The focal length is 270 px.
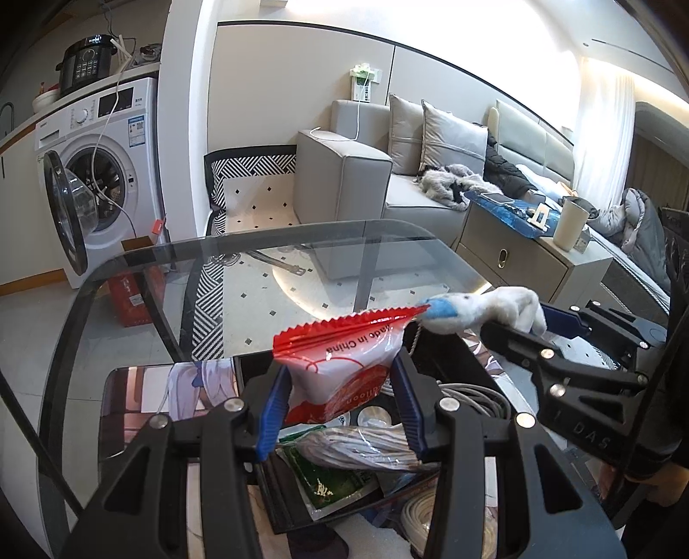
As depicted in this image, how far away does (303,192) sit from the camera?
4.232 ft

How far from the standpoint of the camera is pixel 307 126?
1.298m

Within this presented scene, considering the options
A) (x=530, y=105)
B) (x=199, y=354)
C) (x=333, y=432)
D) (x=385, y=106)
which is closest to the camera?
(x=333, y=432)

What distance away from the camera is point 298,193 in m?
1.410

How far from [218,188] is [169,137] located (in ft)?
2.113

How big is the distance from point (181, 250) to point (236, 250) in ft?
0.335

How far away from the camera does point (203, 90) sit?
83.0 cm

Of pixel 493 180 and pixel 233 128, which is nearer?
pixel 233 128

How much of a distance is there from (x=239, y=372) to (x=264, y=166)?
1.462 m

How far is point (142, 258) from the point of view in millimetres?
367

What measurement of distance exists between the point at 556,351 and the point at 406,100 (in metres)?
1.485

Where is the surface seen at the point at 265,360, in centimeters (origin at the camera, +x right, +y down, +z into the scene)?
(-5.4, 5.2, 17.4)

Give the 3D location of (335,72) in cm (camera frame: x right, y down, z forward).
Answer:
(-3.8, -119.9, 112.6)

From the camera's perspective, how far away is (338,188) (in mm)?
835

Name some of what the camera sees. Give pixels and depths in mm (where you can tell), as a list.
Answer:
- black open box [298, 505]: 142 mm
- washing machine [99, 172]
- printed mat [142, 396]: 185 mm
- grey sofa [366, 172]: 806 mm
- green packet [332, 477]: 155 mm
- glass table [259, 250]

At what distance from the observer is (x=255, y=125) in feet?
3.956

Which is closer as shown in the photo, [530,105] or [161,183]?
[161,183]

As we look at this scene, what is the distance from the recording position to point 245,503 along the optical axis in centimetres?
4.5
